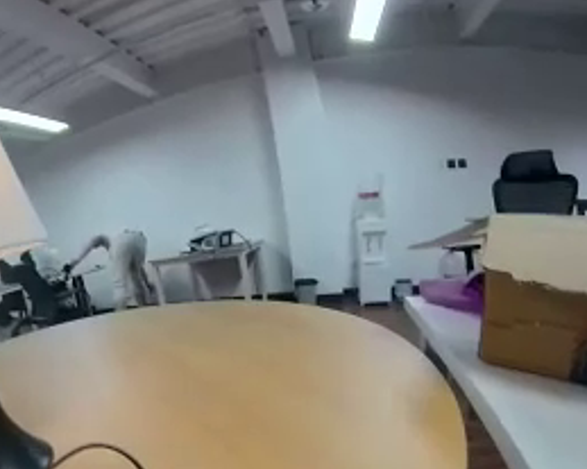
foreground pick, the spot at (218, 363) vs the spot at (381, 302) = spot at (218, 363)
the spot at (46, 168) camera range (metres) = 4.1
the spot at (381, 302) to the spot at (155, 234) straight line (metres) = 2.8
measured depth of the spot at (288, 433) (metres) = 0.3
